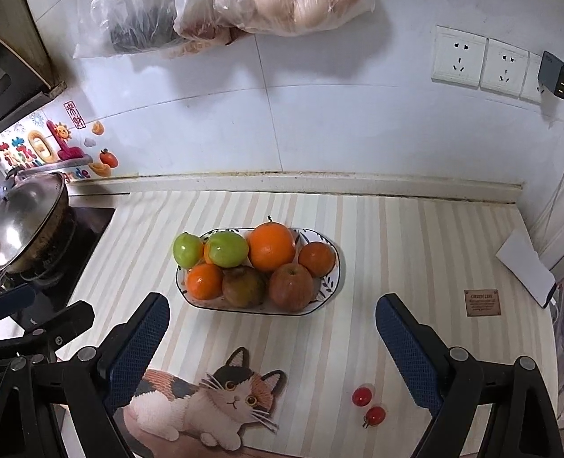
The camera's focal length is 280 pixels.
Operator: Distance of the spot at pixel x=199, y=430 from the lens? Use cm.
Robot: approximately 30.9 cm
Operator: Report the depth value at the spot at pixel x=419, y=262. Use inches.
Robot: approximately 17.0 in
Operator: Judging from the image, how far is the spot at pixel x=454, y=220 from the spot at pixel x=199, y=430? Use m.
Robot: approximately 0.572 m
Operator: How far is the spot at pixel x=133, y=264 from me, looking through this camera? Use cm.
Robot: approximately 51.3 cm
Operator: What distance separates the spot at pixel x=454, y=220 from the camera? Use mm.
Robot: approximately 469 mm
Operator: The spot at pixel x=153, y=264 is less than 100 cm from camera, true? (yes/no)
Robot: yes
